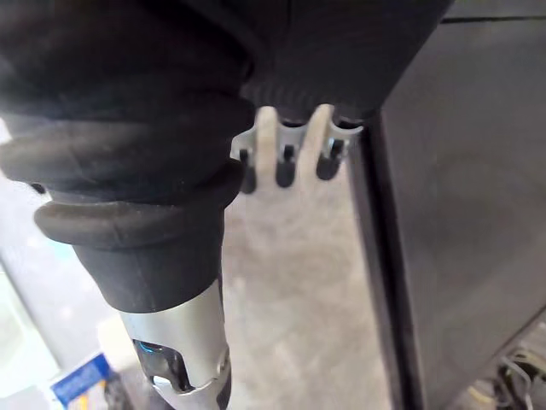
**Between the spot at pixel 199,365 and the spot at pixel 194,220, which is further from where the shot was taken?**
The spot at pixel 199,365.

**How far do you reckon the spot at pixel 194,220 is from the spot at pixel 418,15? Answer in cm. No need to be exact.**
7 cm.

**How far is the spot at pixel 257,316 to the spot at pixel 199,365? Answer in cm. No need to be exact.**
14 cm.

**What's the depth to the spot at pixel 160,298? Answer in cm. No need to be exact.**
7 cm.

